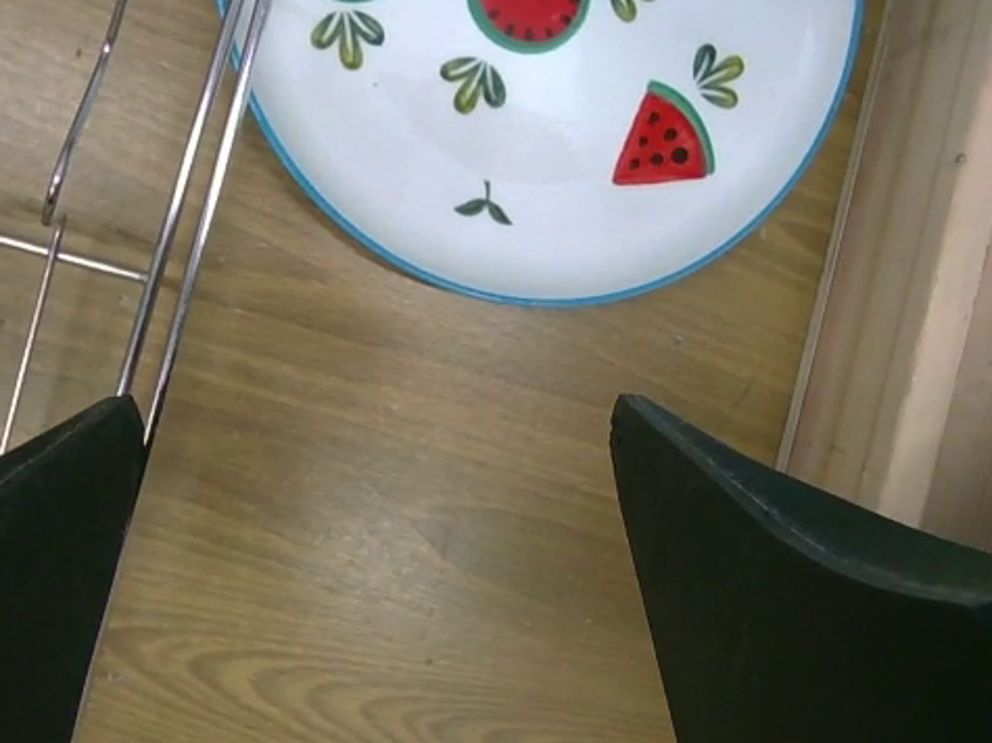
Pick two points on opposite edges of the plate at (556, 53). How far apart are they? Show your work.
True span ~ 19.2 cm
Edge pixels: (257, 54), (853, 54)
Apparent span = 853 - 257 = 596 px
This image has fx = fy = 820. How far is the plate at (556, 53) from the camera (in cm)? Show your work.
Depth = focal length * true span / apparent span = 820 * 19.2 / 596 = 26.4 cm
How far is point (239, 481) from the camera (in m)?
0.27
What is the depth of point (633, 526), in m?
0.14
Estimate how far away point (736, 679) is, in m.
0.09
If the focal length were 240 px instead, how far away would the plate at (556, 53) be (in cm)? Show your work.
Depth = focal length * true span / apparent span = 240 * 19.2 / 596 = 7.7 cm
